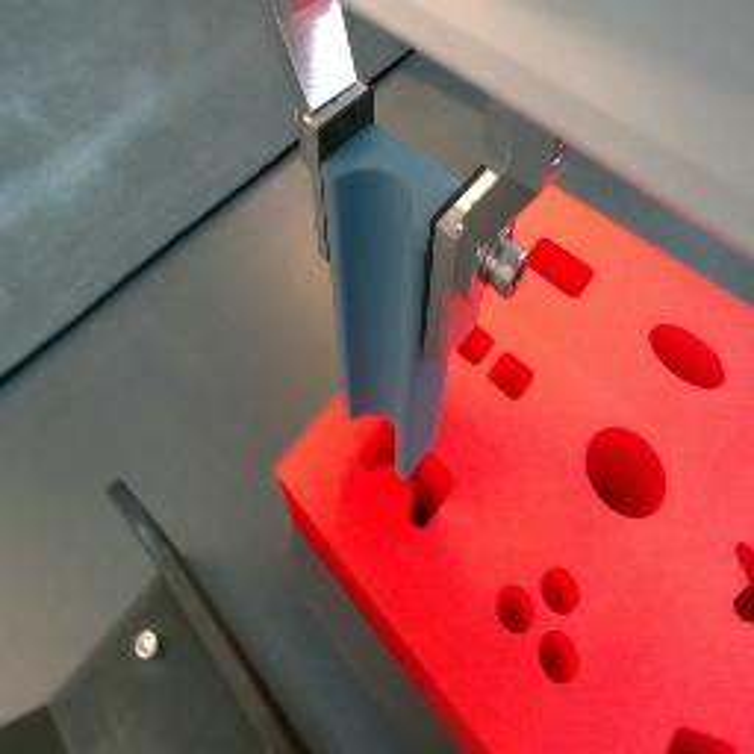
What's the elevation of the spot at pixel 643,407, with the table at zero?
4.8 cm
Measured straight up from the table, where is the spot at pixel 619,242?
4.8 cm
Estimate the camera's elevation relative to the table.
24.2 cm
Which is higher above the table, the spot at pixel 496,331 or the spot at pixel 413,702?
the spot at pixel 496,331
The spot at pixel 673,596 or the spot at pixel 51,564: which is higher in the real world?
the spot at pixel 673,596
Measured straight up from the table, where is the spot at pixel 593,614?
4.8 cm
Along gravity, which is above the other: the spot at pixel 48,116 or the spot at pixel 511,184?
the spot at pixel 511,184
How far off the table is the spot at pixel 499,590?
4.8 cm
